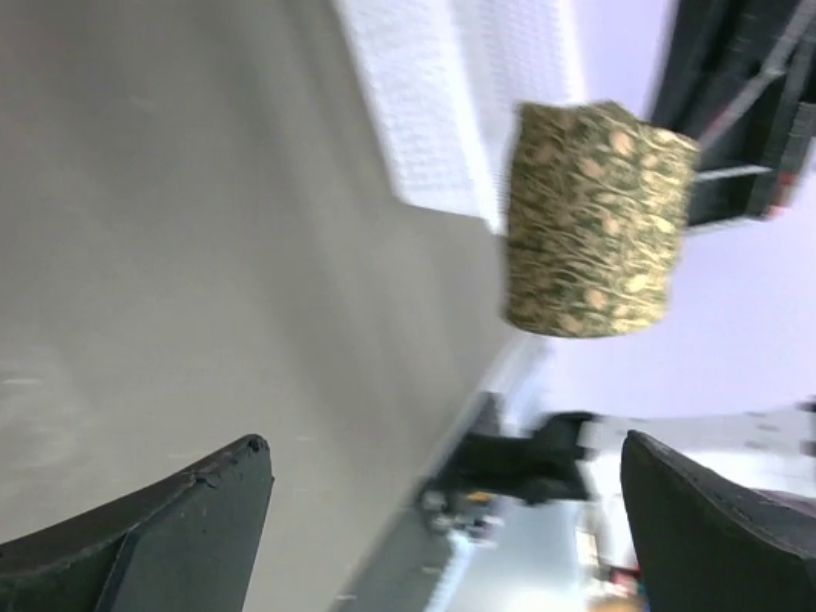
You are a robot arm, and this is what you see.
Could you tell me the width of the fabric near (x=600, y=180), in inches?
Close to 2.2 in.
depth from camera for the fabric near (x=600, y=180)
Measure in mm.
Looks like 175 mm.
